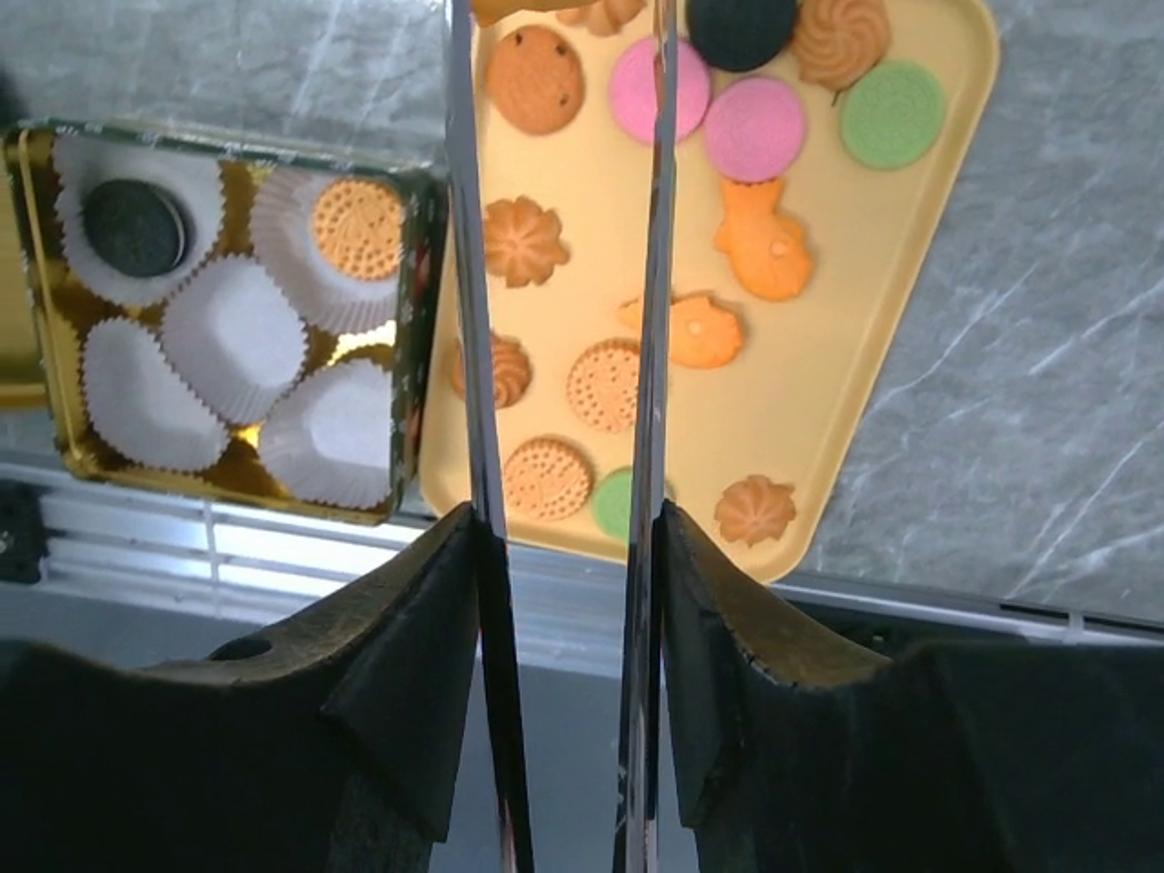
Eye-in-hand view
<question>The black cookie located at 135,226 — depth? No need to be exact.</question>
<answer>Maybe 13 inches.</answer>
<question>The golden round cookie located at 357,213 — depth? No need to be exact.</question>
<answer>Maybe 13 inches.</answer>
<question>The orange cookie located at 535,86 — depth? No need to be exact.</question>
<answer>Maybe 12 inches.</answer>
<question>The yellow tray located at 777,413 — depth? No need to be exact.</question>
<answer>Maybe 15 inches.</answer>
